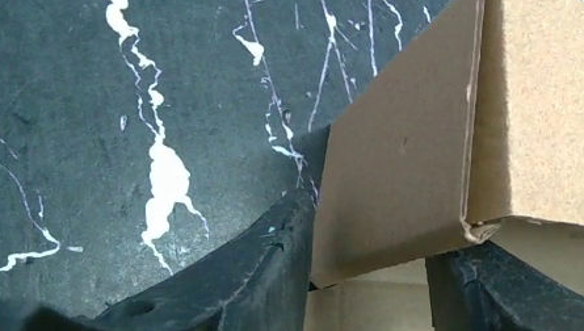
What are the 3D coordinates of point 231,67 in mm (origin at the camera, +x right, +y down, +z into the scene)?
(-18, -31, 183)

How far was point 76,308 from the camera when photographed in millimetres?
153

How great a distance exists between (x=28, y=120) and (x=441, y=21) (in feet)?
0.372

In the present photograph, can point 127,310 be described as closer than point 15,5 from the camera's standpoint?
Yes

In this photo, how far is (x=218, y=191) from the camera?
0.171 m

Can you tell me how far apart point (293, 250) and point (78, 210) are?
0.236ft

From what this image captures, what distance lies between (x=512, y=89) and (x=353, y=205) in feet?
0.198

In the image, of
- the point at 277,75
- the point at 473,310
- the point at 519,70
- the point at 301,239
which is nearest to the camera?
the point at 473,310

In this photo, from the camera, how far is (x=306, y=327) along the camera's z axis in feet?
0.546

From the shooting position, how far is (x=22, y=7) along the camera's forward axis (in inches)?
6.77

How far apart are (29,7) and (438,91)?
12.4cm

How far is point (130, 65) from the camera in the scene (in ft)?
0.574

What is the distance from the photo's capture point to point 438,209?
10.3 centimetres

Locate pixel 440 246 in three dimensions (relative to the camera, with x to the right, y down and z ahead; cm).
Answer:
(2.8, 1.5, 10.4)

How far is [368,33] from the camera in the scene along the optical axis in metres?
0.201

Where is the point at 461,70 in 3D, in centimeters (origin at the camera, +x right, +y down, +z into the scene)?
(3.3, -1.8, 10.6)

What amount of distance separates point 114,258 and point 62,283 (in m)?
0.013

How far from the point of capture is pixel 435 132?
11.2cm

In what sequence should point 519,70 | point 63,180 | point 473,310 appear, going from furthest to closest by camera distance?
1. point 63,180
2. point 519,70
3. point 473,310

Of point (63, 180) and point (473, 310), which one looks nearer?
point (473, 310)

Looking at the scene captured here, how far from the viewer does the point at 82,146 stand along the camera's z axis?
16.5cm

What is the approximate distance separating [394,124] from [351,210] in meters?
0.028

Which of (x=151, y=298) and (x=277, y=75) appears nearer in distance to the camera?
(x=151, y=298)
